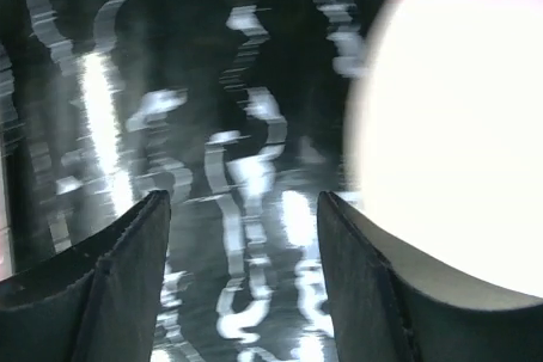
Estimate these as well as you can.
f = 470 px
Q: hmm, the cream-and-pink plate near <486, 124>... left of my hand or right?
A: right
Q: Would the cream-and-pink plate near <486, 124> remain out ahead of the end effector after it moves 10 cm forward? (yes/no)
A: no
